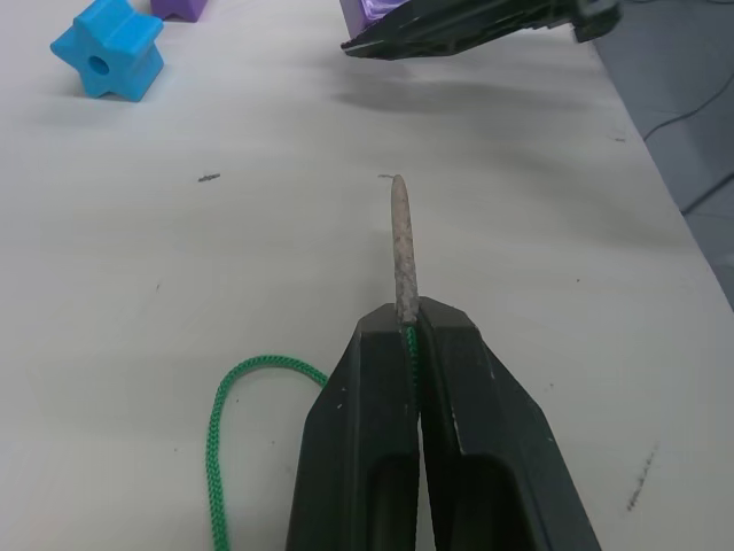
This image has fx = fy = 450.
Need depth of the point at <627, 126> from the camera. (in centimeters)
I'd say 18.9 cm.
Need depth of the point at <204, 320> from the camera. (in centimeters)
I'd say 13.0 cm.
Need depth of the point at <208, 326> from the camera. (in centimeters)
I'd say 12.9 cm.
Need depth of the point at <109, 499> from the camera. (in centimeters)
I'd say 10.2 cm.
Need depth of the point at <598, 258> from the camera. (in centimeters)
I'd say 14.7 cm.
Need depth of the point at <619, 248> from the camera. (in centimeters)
I'd say 15.0 cm.
